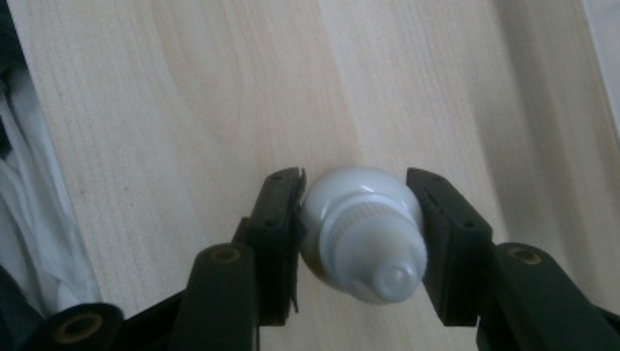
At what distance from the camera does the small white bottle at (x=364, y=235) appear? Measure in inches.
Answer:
2.8 inches.
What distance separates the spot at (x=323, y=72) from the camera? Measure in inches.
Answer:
5.4 inches.
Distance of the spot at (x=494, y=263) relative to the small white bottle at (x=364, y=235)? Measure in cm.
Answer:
2.5 centimetres.
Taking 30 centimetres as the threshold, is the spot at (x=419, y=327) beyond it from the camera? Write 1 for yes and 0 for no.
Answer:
0
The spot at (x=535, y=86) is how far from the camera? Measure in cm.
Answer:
14.1 centimetres.
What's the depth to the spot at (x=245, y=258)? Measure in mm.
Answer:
69 millimetres.
